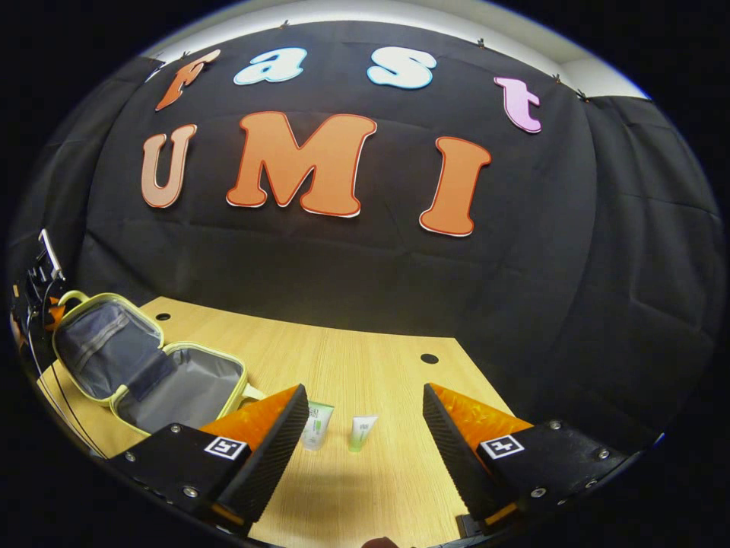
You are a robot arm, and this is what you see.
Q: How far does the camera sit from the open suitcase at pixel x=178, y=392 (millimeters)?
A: 311 millimeters
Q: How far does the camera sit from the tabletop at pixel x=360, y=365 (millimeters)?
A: 562 millimeters
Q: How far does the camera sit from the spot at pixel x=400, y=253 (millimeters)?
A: 620 millimeters
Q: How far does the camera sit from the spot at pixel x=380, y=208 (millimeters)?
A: 573 millimeters
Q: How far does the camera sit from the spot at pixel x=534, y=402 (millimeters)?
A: 632 millimeters
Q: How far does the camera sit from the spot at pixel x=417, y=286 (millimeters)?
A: 658 millimeters
